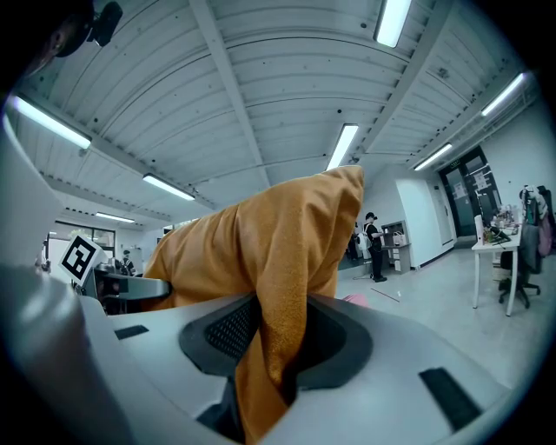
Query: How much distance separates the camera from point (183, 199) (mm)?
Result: I'd estimate 3017 millimetres.
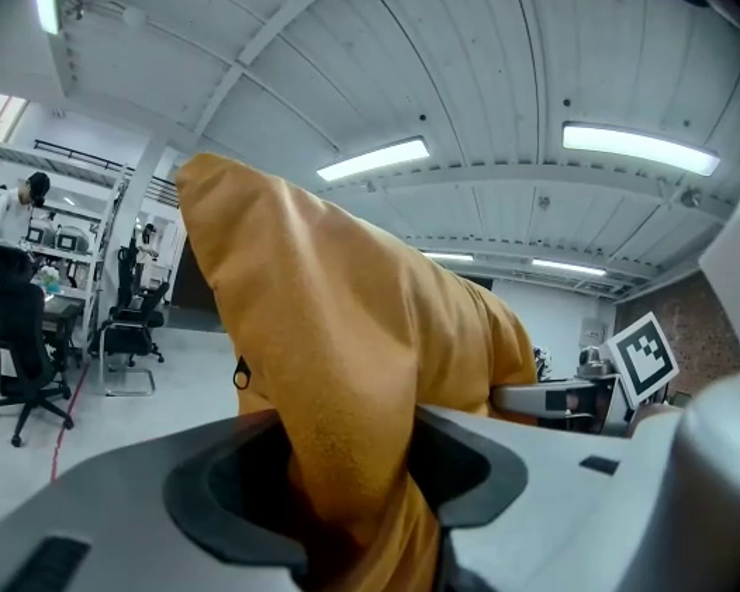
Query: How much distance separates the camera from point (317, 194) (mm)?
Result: I'd estimate 3295 millimetres.
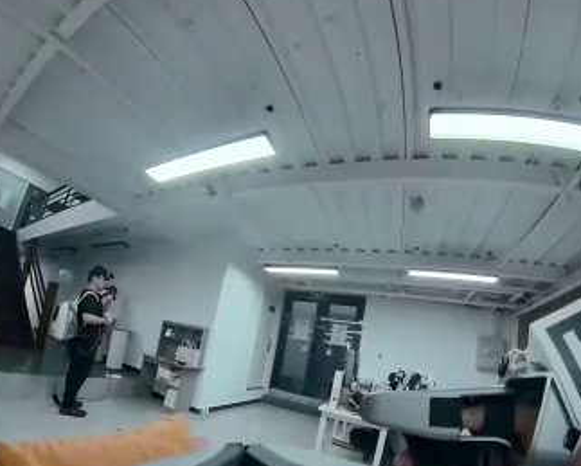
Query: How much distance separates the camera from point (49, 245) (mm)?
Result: I'd estimate 4916 millimetres.
